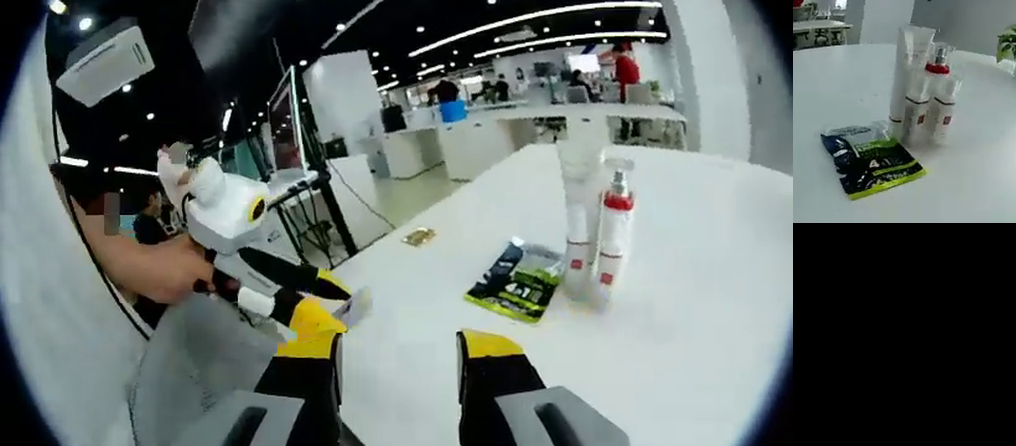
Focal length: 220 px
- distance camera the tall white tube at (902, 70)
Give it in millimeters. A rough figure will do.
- The depth is 330 millimetres.
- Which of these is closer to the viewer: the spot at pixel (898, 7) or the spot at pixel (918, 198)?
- I'd say the spot at pixel (918, 198).
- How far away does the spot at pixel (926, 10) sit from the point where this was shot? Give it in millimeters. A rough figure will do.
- Estimated at 3398 millimetres.
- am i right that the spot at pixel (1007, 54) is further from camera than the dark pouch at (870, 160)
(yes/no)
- Yes.
